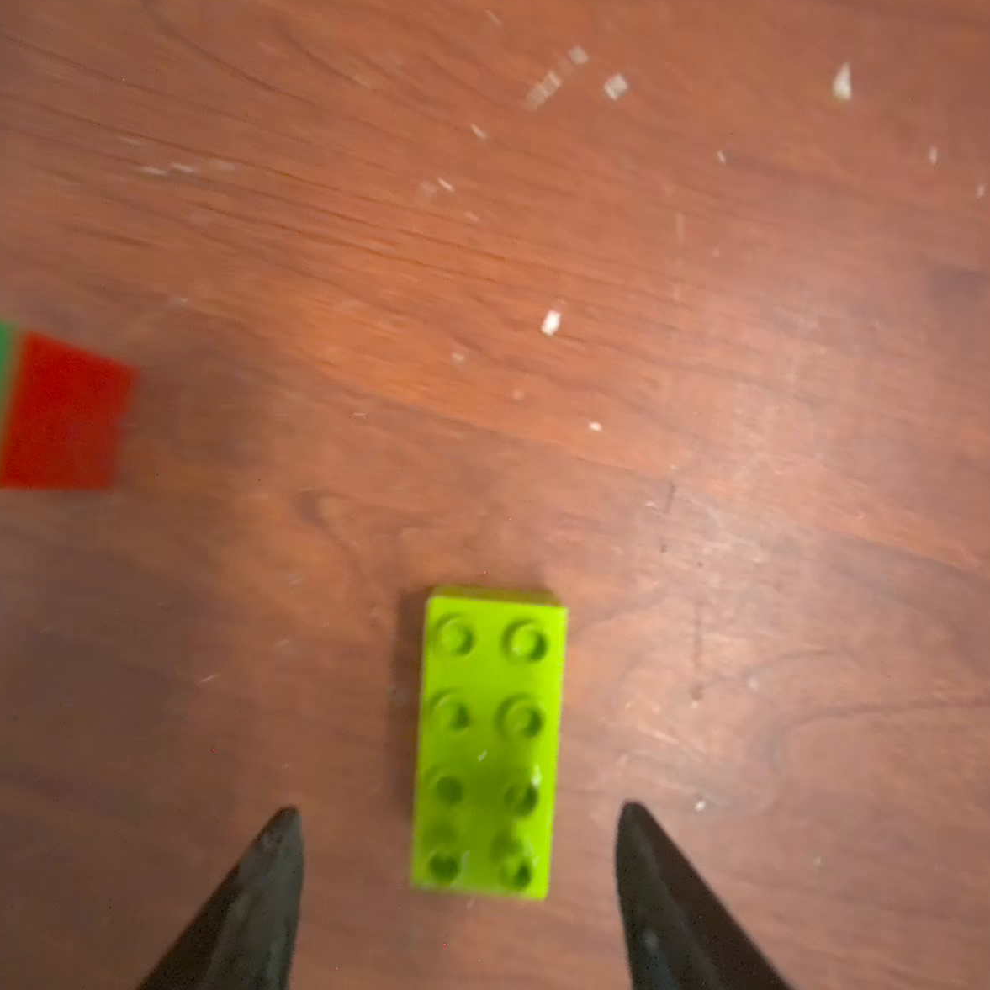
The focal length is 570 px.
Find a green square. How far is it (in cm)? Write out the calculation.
Pixel: (496, 635)
Edges: (419, 738), (559, 747)
Span in pixels = sqrt((559 - 419)^2 + (747 - 738)^2) = 140 px
Physical span: about 3.1 cm
Depth = focal length * physical span / span in pixels = 570 * 3.1 / 140 = 12.6 cm
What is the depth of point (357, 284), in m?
0.146
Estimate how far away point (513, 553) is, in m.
0.146
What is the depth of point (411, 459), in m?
0.147
